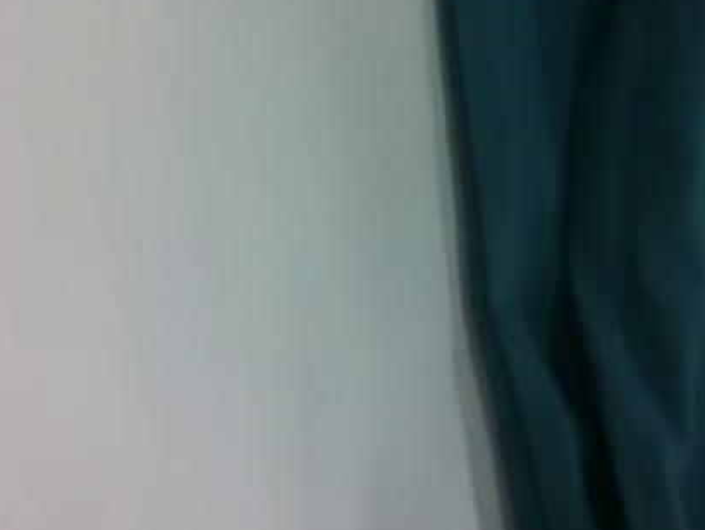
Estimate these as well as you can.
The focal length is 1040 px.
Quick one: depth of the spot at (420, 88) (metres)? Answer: Looks like 0.189 m.
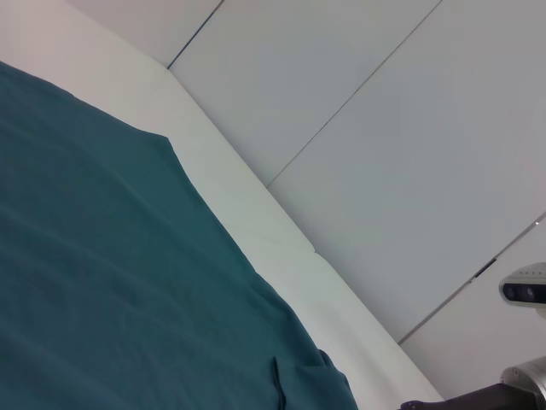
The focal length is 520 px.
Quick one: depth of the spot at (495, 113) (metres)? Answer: Looks like 0.849 m.
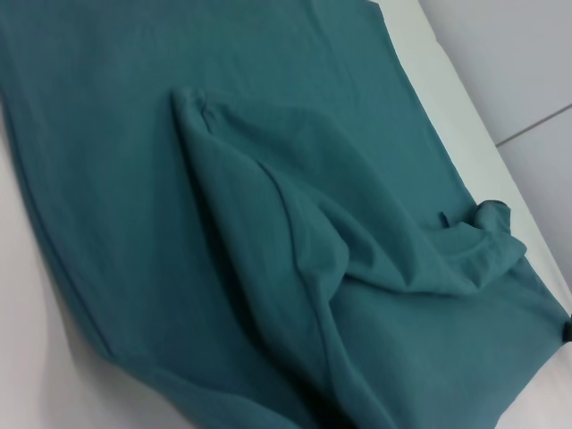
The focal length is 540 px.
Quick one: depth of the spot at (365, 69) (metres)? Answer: Looks like 0.534 m.
